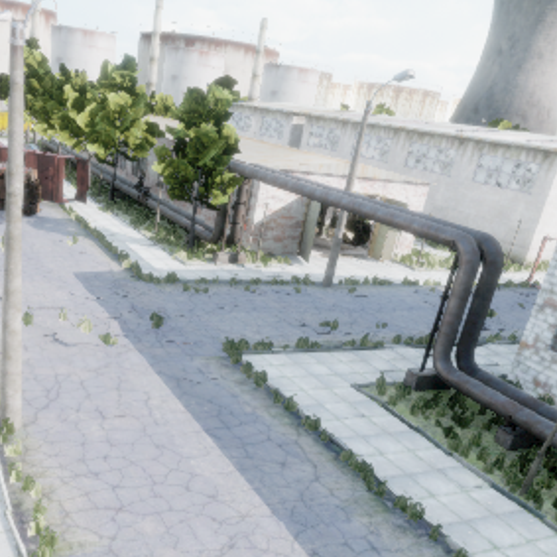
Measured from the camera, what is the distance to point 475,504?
15582 millimetres

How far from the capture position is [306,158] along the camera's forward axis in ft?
137

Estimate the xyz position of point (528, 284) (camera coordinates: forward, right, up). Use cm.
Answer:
(4279, 1531, -77)

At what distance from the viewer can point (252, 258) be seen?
37.4 meters

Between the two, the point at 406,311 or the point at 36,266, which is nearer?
the point at 36,266

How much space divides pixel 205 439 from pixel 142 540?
4.58m

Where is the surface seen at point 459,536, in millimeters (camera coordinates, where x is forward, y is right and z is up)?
(14096, 4024, -5823)

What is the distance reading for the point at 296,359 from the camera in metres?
23.1

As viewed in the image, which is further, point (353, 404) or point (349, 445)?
point (353, 404)

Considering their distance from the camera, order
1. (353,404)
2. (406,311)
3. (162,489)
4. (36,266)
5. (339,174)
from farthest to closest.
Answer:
1. (339,174)
2. (406,311)
3. (36,266)
4. (353,404)
5. (162,489)

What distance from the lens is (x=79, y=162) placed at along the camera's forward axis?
45.7 meters

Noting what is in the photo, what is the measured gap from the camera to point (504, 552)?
13.9 m

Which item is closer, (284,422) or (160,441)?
(160,441)

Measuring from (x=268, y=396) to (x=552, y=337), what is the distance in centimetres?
1041

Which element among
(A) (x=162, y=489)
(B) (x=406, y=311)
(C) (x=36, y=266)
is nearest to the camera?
(A) (x=162, y=489)

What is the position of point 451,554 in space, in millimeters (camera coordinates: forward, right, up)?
(13374, 3682, -5934)

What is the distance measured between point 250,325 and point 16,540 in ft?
52.3

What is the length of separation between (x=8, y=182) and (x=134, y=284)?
15.7 m

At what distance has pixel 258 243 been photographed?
121 feet

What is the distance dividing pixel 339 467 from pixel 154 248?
2289 centimetres

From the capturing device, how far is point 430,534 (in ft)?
45.7

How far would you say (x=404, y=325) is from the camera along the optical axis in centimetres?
2976

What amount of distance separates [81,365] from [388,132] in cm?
4927
